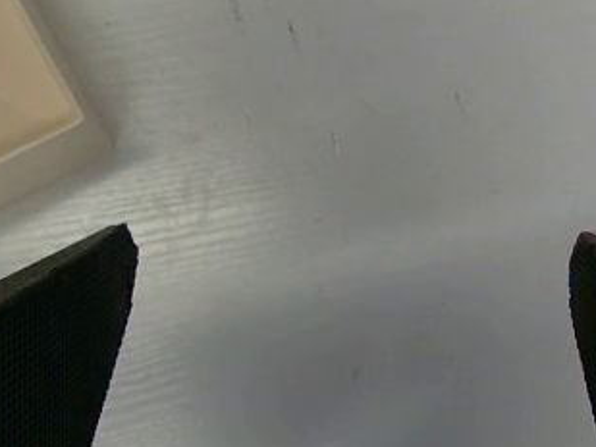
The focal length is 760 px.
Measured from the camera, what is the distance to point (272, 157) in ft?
1.15

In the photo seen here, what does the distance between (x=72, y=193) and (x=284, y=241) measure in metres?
0.10

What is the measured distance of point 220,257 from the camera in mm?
346

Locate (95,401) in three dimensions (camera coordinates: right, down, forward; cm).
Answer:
(-3.5, 3.0, 13.8)

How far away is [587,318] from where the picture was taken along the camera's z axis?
13.2 cm

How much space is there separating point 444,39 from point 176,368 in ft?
0.65

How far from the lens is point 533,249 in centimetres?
35.5

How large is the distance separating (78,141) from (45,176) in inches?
1.45

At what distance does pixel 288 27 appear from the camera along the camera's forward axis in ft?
1.16

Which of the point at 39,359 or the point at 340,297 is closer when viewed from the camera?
the point at 39,359

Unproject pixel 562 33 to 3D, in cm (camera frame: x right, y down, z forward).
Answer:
(13.3, -9.5, 36.2)

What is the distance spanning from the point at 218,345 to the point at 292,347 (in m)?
0.03

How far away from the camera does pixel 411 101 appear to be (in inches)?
14.00

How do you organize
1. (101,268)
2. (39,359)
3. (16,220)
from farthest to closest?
(16,220)
(101,268)
(39,359)

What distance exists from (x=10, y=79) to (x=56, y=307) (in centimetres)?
24.9

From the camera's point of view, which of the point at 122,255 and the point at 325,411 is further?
the point at 325,411

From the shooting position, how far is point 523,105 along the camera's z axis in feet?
1.18

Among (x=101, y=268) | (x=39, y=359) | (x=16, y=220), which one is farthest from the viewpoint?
(x=16, y=220)

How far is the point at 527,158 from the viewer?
0.36 metres

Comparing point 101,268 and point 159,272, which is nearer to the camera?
point 101,268

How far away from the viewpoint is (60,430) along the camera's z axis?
0.406 feet

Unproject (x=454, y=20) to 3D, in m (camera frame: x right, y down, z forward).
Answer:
(0.077, -0.100, 0.359)
